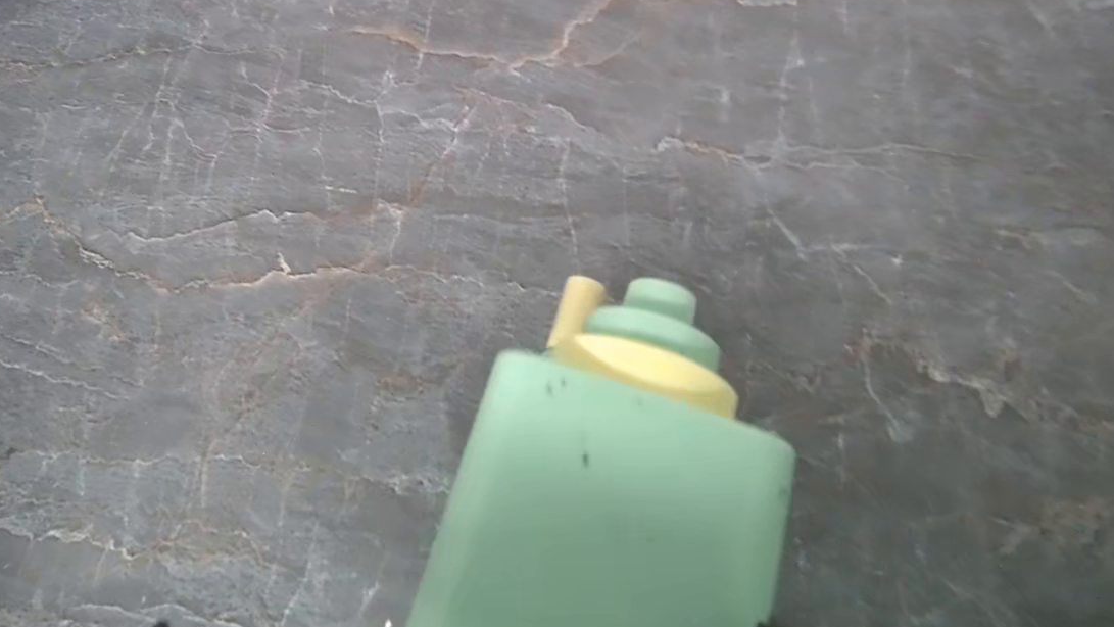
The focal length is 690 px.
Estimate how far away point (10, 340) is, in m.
0.230
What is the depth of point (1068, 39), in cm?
21.6
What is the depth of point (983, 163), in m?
0.205
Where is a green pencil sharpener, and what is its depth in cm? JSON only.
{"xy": [597, 576], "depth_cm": 10.3}
